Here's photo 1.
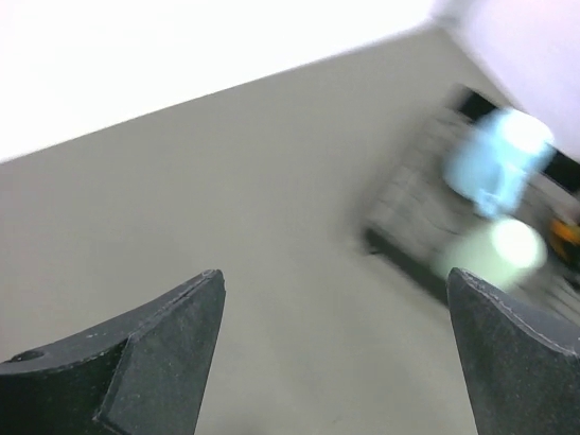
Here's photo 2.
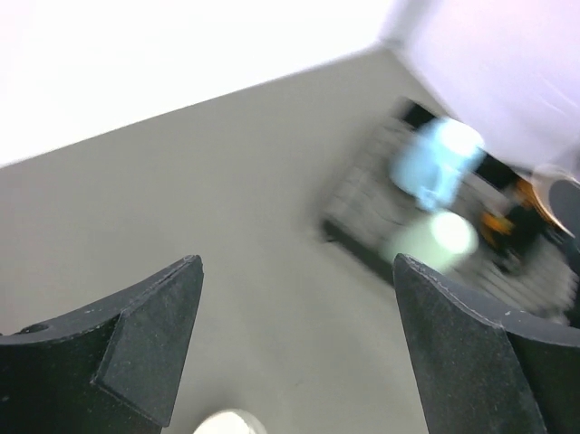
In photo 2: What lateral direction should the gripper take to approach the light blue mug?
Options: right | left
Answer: right
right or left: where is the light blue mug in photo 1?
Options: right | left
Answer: right
